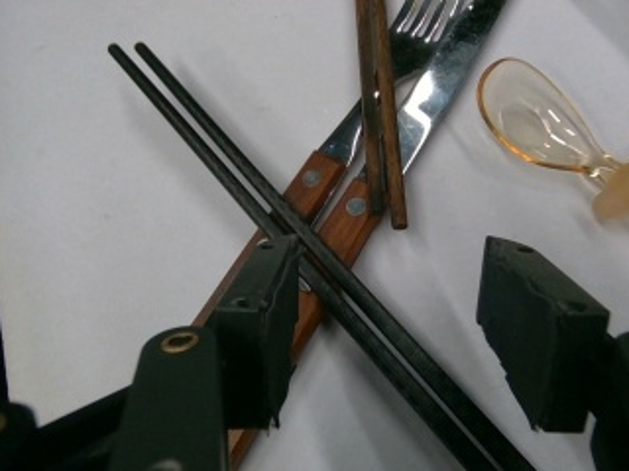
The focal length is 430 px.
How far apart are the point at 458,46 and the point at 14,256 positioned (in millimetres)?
174

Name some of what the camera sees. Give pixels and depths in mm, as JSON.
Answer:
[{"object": "wooden-handled fork", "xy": [413, 20], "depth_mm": 162}, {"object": "translucent amber spoon", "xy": [541, 122], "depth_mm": 132}]

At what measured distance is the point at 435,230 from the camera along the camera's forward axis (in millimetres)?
131

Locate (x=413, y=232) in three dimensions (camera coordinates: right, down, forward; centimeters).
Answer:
(3.1, -0.1, 13.2)

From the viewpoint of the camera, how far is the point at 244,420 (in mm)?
71

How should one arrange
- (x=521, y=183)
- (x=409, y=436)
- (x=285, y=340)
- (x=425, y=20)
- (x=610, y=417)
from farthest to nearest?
(x=425, y=20)
(x=521, y=183)
(x=409, y=436)
(x=285, y=340)
(x=610, y=417)

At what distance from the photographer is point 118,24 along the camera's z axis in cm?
19.6

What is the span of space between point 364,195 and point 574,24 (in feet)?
0.351

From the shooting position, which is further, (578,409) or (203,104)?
(203,104)

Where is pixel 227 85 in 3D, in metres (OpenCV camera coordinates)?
(-0.034, -0.059, 0.170)

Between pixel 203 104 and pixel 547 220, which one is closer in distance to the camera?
pixel 547 220

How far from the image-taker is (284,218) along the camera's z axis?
13.1cm

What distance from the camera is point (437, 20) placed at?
157 mm

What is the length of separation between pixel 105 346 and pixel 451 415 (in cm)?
10.5

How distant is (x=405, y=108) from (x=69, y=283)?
128mm

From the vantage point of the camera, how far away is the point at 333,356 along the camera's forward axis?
0.122 metres

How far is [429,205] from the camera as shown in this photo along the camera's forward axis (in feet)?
0.442

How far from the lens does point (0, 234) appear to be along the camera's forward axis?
6.38 inches
